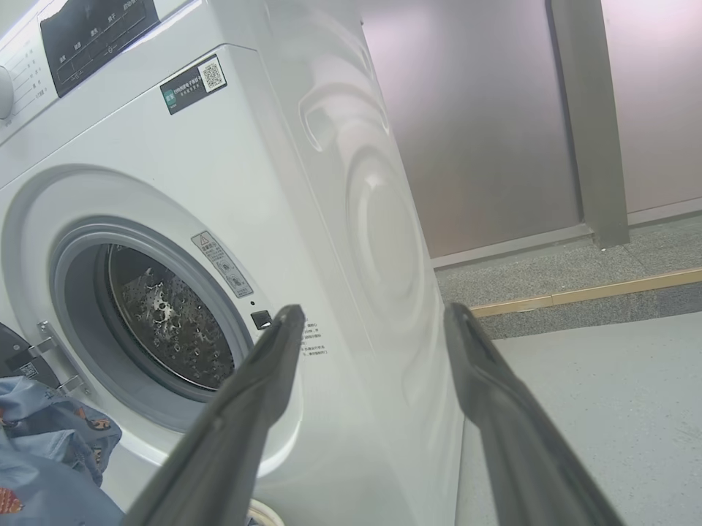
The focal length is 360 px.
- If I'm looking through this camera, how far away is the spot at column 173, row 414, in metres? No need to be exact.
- 0.58 m or so.
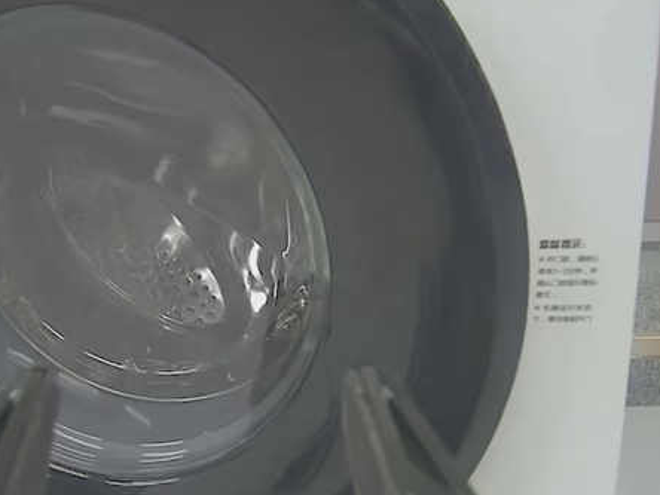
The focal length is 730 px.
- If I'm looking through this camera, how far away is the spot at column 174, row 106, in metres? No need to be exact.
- 0.41 m or so.
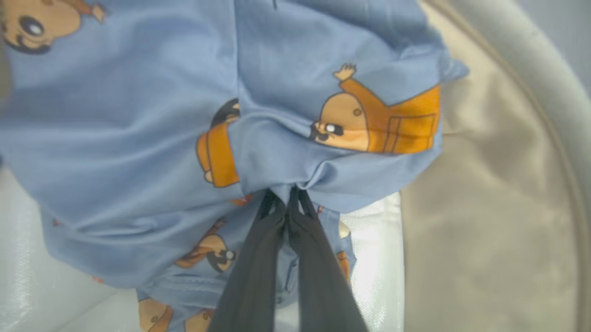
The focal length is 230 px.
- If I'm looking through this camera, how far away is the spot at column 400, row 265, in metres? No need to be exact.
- 0.14 m or so.
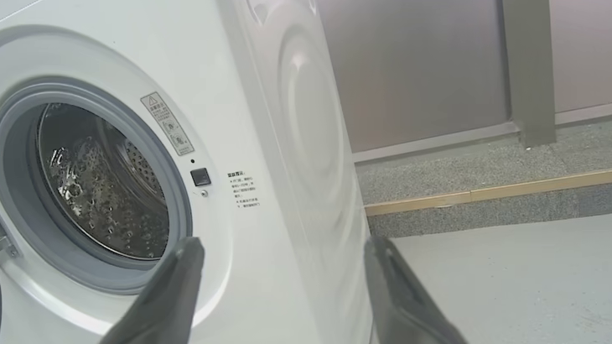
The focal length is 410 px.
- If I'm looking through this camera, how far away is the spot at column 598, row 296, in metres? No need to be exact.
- 0.78 m or so.
